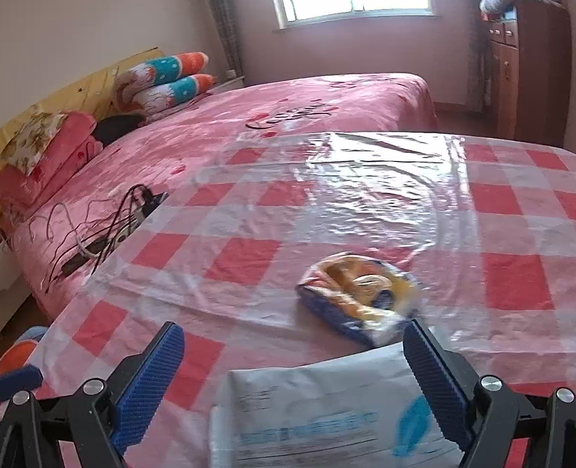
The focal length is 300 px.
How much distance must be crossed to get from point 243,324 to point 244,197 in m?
0.18

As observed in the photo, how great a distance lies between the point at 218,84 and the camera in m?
2.49

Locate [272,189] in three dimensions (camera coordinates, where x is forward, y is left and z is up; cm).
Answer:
(35.1, 1.8, 5.3)

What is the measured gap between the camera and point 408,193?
28.3 cm

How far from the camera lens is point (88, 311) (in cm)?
25.0

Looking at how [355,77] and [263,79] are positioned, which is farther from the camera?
[263,79]

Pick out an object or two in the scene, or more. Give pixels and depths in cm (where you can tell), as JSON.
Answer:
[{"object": "wooden cabinet", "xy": [528, 70]}, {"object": "white plastic mailer bag", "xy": [322, 435], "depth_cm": 11.1}, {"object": "crumpled yellow-and-blue snack wrapper", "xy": [361, 296], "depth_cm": 18.6}, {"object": "red-and-white checked tablecloth", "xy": [533, 271], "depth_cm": 16.6}]

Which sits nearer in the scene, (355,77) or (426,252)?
(426,252)

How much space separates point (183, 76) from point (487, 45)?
2301 mm

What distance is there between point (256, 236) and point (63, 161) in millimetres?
1579

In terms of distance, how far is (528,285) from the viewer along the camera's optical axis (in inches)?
6.29

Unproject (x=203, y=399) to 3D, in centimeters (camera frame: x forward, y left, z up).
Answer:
(15.9, 5.4, -10.3)

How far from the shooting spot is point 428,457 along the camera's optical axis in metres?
0.09

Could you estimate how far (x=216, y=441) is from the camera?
12.6cm

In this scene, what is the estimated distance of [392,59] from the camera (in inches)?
81.71

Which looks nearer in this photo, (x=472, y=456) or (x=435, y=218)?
(x=472, y=456)

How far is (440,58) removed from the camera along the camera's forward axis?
1865 mm

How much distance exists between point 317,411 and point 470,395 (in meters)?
0.08
